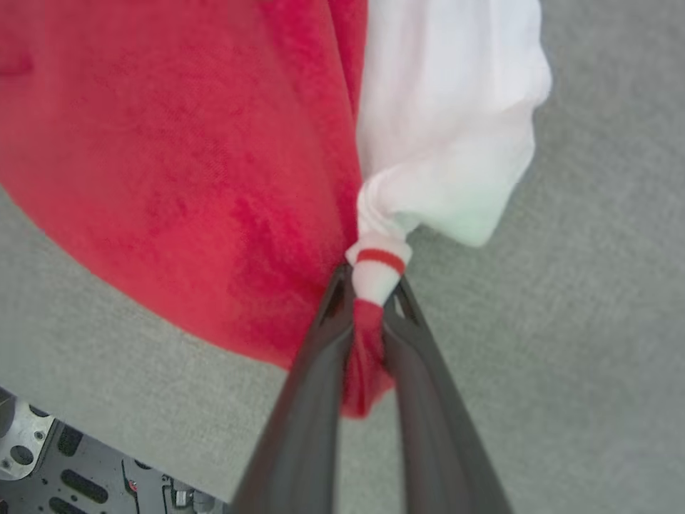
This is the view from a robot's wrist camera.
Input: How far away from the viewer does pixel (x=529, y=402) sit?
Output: Approx. 15.0cm
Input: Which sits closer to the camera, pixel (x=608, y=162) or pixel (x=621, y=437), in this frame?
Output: Pixel (x=608, y=162)
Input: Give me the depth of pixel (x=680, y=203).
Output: Approx. 13.3cm
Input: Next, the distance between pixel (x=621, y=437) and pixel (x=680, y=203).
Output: Approx. 11.2cm
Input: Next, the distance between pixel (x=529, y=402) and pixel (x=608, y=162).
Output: Approx. 10.7cm
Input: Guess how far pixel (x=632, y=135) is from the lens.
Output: Approx. 12.8cm
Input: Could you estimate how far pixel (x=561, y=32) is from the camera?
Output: Approx. 12.2cm
